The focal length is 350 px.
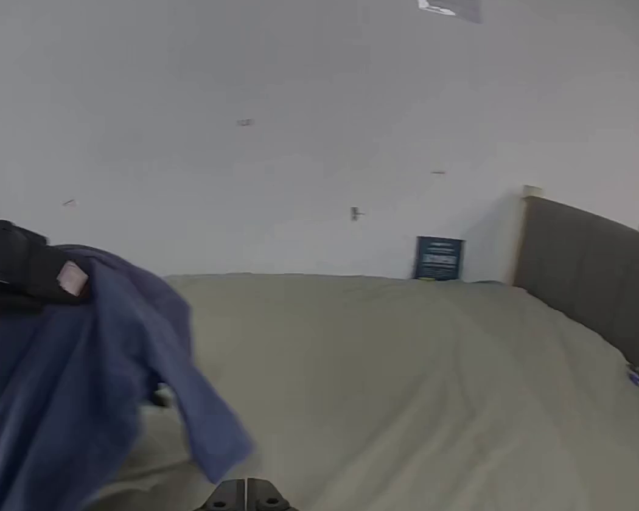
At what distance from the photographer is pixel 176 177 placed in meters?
1.034

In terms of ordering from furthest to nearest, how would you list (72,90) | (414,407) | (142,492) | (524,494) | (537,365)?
(72,90)
(537,365)
(414,407)
(524,494)
(142,492)

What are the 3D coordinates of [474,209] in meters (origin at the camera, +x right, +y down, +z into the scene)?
(0.540, -0.177, 1.150)

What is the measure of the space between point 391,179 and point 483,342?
60.6cm

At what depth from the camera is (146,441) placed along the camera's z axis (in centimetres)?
34.8

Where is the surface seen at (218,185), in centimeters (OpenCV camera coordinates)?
(-30.6, -22.8, 105.6)

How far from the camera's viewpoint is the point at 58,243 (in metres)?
1.031

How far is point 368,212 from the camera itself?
1.125m

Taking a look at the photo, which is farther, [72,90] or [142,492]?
[72,90]

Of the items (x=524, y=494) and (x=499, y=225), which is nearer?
(x=524, y=494)

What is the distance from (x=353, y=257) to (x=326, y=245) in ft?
0.326

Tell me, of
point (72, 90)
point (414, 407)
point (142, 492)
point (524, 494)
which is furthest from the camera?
point (72, 90)

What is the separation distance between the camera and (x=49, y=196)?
98.9cm

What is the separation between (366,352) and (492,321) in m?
0.368

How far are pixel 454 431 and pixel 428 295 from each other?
0.539m

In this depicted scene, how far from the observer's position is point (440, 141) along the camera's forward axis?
1.085m

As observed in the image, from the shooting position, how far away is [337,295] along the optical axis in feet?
2.958

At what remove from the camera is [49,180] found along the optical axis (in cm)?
97.7

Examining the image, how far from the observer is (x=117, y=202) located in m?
1.027

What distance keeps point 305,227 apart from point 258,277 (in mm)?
226

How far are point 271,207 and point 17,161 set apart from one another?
3.208ft

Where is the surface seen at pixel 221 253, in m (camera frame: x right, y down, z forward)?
(-0.319, -0.012, 1.106)
